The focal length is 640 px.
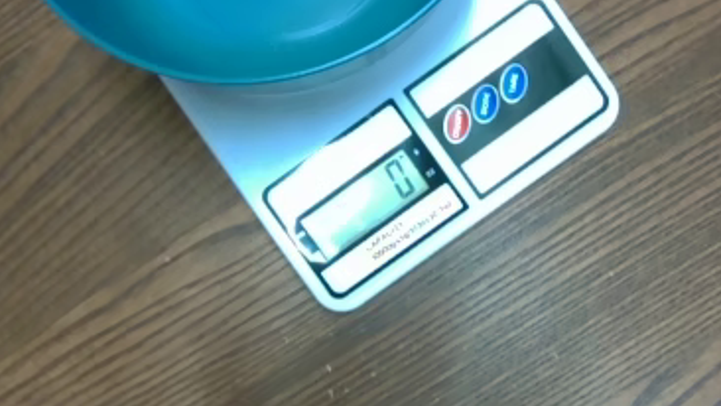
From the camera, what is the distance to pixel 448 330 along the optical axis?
0.907 feet

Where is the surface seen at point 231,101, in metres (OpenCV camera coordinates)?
(-0.054, -0.042, 0.271)

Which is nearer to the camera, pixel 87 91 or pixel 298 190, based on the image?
pixel 298 190

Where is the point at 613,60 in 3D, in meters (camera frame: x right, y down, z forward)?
(0.111, -0.062, 0.288)

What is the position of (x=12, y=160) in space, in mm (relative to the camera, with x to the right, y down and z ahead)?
(-162, -20, 296)

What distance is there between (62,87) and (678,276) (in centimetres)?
29.0

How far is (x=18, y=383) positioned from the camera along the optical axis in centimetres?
28.3

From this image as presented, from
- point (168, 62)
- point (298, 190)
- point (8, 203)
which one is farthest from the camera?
point (8, 203)

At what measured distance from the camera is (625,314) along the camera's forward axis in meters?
0.274

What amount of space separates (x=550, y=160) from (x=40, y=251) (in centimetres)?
23.1

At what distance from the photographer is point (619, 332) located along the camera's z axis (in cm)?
27.3

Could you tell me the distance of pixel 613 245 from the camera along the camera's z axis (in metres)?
0.278

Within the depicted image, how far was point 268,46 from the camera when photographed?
10.51 inches

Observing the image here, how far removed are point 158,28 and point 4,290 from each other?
0.468 feet

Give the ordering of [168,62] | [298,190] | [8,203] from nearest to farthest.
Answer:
[168,62]
[298,190]
[8,203]

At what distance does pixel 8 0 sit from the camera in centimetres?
30.7

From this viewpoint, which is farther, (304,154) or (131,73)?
(131,73)

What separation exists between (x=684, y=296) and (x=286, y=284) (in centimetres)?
17.2

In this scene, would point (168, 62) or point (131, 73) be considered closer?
point (168, 62)

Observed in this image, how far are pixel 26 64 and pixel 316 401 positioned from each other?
8.15 inches

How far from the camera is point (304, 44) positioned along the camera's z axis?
0.877ft

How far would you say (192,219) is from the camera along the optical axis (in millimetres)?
288

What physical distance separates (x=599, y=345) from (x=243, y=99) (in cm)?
18.4
